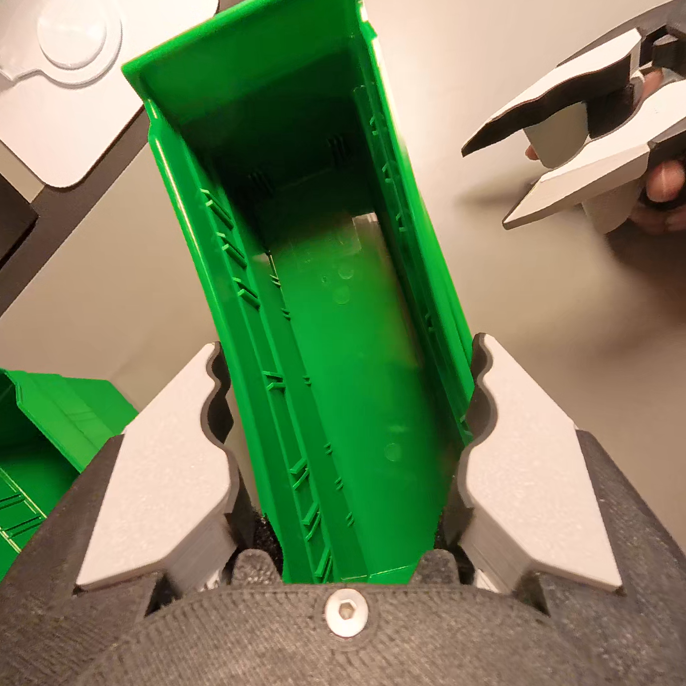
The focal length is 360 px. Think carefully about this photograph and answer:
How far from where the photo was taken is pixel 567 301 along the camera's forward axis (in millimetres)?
282

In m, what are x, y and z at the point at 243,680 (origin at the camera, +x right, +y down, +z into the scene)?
(-0.012, 0.042, 0.041)

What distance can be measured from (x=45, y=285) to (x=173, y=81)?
0.859 feet

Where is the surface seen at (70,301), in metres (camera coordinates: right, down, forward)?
(-0.246, -0.034, 0.330)

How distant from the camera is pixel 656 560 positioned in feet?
0.19

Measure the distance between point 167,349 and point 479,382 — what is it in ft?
0.95

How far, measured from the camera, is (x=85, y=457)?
0.726ft

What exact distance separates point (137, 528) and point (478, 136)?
11.24 inches

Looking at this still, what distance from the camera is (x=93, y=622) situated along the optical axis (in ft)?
0.16

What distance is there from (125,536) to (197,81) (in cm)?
19.1

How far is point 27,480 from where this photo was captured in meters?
0.28

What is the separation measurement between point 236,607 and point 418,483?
19.0 cm

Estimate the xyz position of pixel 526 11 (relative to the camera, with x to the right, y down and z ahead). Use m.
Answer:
(0.142, -0.253, 0.299)

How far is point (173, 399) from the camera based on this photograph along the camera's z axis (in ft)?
0.31

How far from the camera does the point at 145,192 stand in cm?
32.8

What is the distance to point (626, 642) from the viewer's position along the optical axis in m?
0.05

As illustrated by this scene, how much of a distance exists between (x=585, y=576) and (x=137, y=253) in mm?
367

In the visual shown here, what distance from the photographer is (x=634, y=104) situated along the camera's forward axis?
0.751 ft
